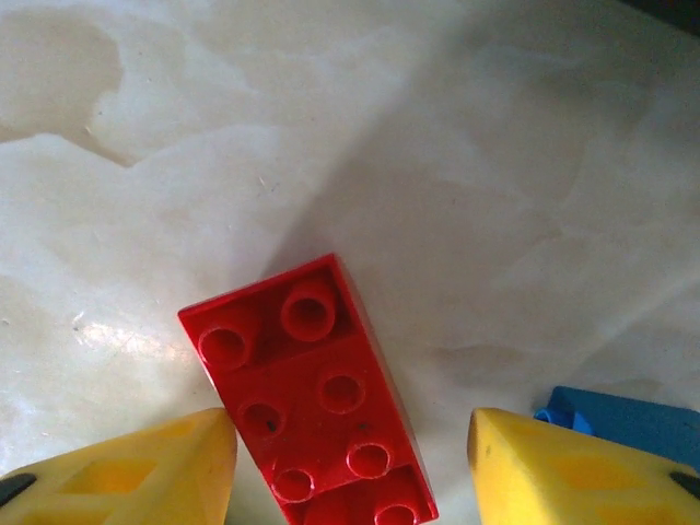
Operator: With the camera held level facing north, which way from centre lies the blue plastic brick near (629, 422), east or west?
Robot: East
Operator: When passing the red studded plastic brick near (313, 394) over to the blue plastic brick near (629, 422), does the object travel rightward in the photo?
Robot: Yes
